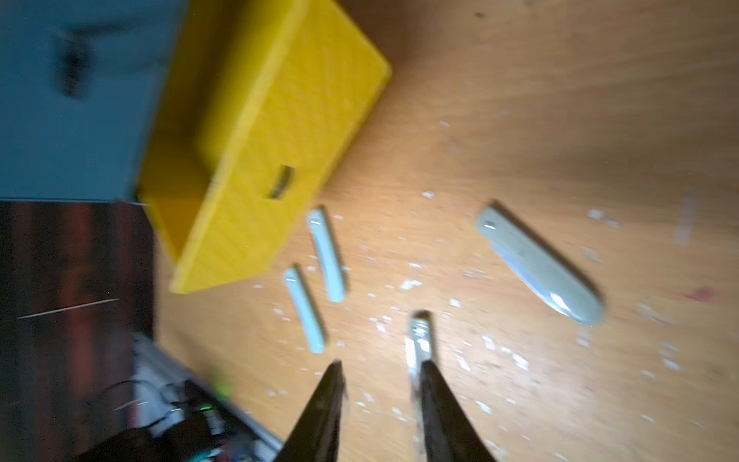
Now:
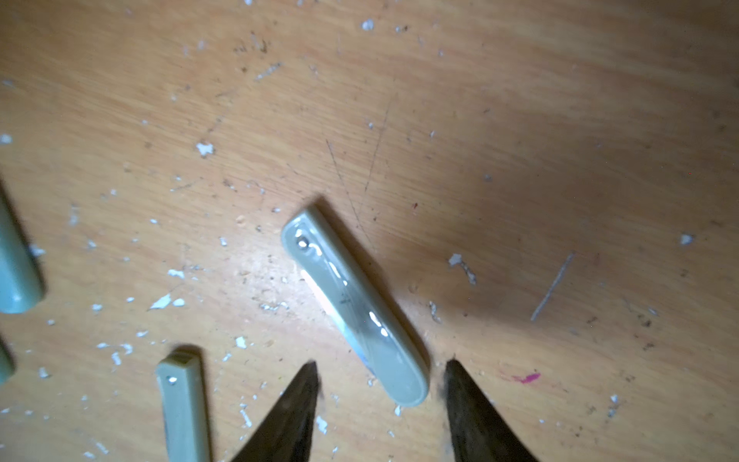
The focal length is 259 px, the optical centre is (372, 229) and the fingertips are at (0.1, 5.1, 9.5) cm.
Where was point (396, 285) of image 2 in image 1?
[556, 241]
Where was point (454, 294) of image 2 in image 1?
[604, 238]
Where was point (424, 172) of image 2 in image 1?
[554, 168]
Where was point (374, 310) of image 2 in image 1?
[544, 256]
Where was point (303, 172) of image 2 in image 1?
[481, 190]
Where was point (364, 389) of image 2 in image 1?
[550, 326]
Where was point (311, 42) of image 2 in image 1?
[478, 130]
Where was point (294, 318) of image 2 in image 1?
[489, 279]
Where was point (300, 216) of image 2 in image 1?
[484, 210]
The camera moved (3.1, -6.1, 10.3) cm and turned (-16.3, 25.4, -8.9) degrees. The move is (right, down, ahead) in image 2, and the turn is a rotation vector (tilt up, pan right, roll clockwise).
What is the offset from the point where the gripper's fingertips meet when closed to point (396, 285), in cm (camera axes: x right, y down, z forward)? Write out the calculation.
Same point in image 1: (556, 241)
Lens distortion: small
Without the rotation = (556, 241) rotated by (16.3, -25.4, 8.9) degrees = (421, 186)
Parallax in y = 186 - 285 = -99 px
Pixels from centre = 186 - 229 = -43 px
Depth = (focal length * move down - pixels from centre * move ahead) / parallax = (259 * (-6.1) - (-43) * 10.3) / (-99) = (-1579.9 - (-442.9)) / (-99) = -1137 / (-99) = 11.5 cm
Right of the camera ≈ 1.1 cm
Down from the camera ≈ 2.3 cm
From the fingertips = (right, down, depth) - fingertips = (1.1, 2.3, 11.5) - (0.1, 5.1, 9.5) = (1.0, -2.8, 2.0) cm
Between the fingers? no
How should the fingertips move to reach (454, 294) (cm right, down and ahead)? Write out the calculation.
Same point in image 1: (604, 238)
Lens distortion: small
Without the rotation = (604, 238) rotated by (16.3, -25.4, 8.9) degrees = (452, 189)
Parallax in y = 189 - 294 = -105 px
Pixels from centre = 189 - 229 = -40 px
Depth = (focal length * move down - pixels from centre * move ahead) / parallax = (259 * (-6.1) - (-40) * 10.3) / (-105) = (-1579.9 - (-412)) / (-105) = -1167.9 / (-105) = 11.1 cm
Right of the camera ≈ 3.5 cm
Down from the camera ≈ 2.6 cm
From the fingertips = (right, down, depth) - fingertips = (3.5, 2.6, 11.1) - (0.1, 5.1, 9.5) = (3.4, -2.5, 1.6) cm
Between the fingers? no
